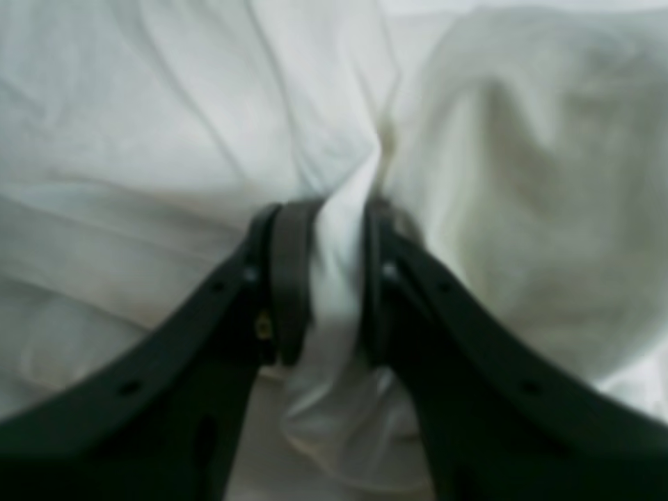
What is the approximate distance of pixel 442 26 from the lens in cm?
12.8

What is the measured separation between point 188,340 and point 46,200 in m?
0.116

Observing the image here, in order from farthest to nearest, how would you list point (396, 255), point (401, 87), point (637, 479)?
point (401, 87) → point (396, 255) → point (637, 479)

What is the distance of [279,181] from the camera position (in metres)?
0.129

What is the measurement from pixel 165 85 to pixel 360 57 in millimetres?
71

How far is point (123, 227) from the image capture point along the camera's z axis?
0.460 feet

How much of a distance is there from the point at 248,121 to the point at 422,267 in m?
0.083

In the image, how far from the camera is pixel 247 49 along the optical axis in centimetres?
13.4

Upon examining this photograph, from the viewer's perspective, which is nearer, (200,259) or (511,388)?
(511,388)

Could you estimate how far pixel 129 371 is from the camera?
0.061 meters

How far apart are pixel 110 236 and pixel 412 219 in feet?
0.359

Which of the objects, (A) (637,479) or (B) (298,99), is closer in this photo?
(A) (637,479)

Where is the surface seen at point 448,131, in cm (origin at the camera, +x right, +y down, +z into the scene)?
(3.6, -3.8, 12.1)

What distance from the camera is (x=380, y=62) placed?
12.9 centimetres

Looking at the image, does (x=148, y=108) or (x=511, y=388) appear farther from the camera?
(x=148, y=108)

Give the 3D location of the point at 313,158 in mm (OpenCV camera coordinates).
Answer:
(-7, -30, 126)

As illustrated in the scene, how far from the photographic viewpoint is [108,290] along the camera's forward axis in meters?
0.139

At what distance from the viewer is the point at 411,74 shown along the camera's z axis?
128 mm

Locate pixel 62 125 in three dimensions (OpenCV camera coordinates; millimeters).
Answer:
(-102, -47, 143)

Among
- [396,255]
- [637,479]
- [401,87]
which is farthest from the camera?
[401,87]

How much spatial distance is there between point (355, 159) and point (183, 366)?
0.273ft

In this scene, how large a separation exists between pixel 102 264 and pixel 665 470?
0.518ft

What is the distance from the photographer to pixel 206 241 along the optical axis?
0.445ft
